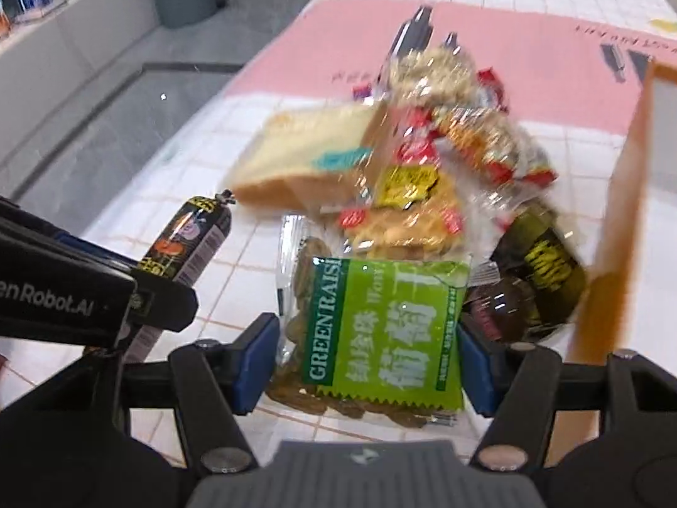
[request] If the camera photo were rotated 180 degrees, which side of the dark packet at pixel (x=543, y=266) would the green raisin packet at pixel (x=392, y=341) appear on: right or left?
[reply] Right
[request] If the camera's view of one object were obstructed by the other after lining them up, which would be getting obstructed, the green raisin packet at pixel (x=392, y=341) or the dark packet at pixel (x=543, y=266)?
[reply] The dark packet
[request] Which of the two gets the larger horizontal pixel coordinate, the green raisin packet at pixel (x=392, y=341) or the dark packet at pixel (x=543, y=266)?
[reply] The dark packet
